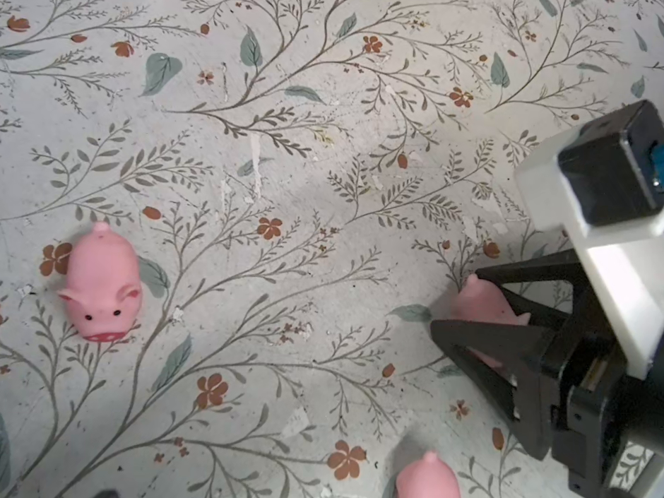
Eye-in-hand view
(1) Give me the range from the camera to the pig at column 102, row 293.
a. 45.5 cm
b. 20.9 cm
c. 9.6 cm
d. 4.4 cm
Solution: b. 20.9 cm
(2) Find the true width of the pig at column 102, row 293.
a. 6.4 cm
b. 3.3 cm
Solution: b. 3.3 cm
